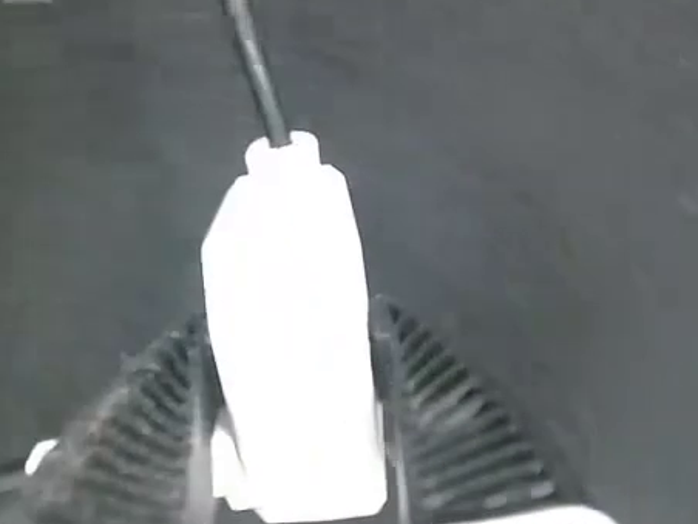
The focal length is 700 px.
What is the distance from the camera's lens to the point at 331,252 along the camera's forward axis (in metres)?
0.109

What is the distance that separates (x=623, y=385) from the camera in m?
0.185

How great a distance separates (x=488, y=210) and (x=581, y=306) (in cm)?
3.7

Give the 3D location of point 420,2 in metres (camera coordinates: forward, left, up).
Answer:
(0.138, -0.014, 0.052)

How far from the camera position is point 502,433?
0.310 feet

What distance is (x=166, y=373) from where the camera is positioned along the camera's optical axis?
106 mm

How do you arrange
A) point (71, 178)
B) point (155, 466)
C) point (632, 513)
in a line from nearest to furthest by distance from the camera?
point (155, 466) < point (71, 178) < point (632, 513)

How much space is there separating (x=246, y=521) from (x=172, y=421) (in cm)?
9.2

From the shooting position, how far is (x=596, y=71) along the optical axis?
15.0cm

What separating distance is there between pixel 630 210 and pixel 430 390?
0.287 feet

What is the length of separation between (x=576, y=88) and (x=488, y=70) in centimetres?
2.1

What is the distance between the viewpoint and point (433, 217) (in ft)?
0.513

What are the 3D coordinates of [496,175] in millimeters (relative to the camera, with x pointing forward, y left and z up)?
(155, -33, 19)

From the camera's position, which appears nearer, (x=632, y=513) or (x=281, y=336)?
(x=281, y=336)

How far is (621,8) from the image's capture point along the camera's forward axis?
14.6cm

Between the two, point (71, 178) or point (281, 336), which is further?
point (71, 178)

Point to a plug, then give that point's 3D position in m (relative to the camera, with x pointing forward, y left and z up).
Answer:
[284, 316], at (0.110, 0.010, -0.008)

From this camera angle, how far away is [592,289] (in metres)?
0.172
